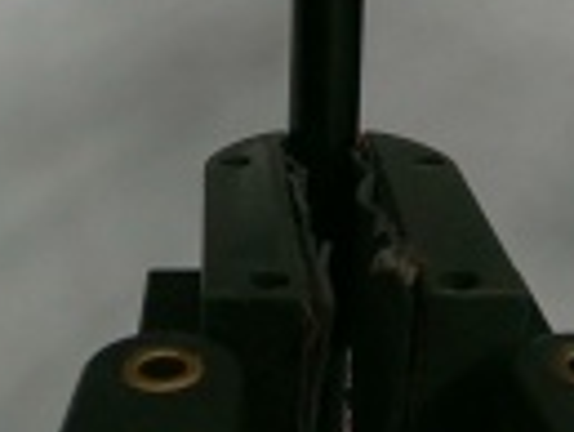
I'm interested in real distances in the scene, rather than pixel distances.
<question>distance from pixel x=77, y=260 to pixel x=469, y=322?</question>
<answer>138 mm</answer>
<question>distance from pixel x=264, y=340 to pixel x=162, y=46?</question>
<answer>176 mm</answer>
<question>distance from pixel x=558, y=109 to pixel x=567, y=28?</question>
<answer>34 mm</answer>
<question>Compare pixel x=567, y=28 with pixel x=469, y=322: which one is closer to the camera?</question>
<answer>Pixel x=469, y=322</answer>
<question>What's the z-distance of pixel x=380, y=46 from the camera?</question>
<answer>257 mm</answer>
